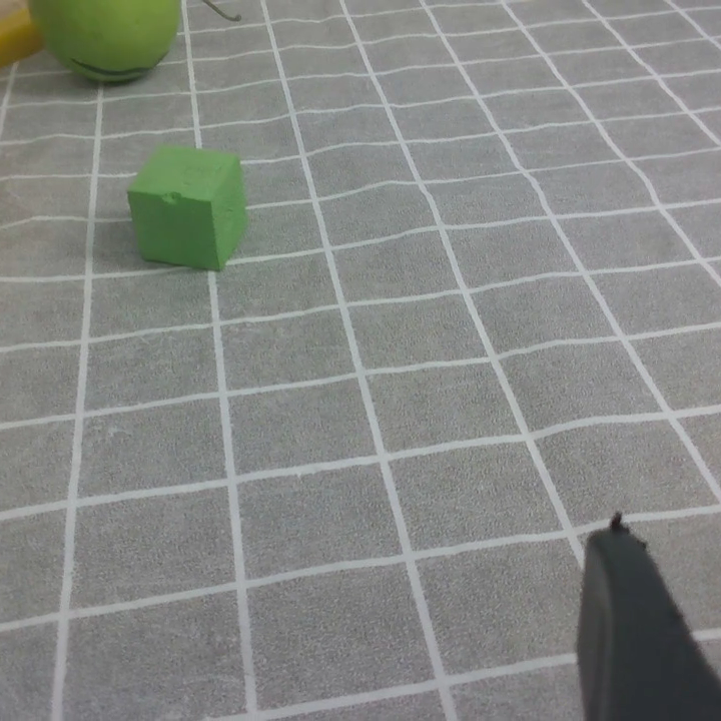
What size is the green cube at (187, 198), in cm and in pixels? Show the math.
True span ≈ 4.6 cm
Endpoints: (180, 265), (194, 148)
Span in pixels = √((194 − 180)² + (265 − 148)²) = 118 px
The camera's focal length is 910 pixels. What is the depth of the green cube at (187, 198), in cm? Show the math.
Depth = focal length × true span ÷ span in pixels = 910 × 4.6 ÷ 118 = 35.5 cm
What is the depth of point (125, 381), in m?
0.323
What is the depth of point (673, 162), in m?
0.411
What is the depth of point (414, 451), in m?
0.293
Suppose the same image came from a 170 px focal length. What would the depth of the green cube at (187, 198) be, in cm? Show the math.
Depth = focal length × true span ÷ span in pixels = 170 × 4.6 ÷ 118 = 6.6 cm
